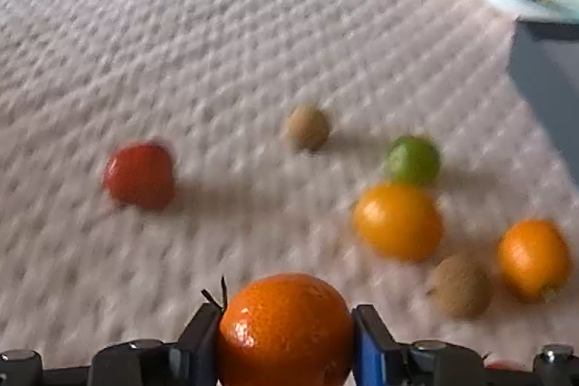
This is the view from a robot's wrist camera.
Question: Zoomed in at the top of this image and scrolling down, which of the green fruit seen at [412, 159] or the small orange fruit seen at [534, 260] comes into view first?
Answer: the green fruit

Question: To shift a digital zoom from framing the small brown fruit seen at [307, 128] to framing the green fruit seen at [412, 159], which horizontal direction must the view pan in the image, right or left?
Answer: right

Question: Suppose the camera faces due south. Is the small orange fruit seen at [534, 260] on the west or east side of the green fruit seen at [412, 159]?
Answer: west

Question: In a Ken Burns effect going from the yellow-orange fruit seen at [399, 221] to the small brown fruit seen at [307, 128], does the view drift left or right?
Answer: left

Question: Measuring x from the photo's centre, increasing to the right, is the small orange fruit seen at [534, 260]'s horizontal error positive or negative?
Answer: positive

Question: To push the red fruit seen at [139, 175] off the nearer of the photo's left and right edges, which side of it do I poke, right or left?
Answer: right

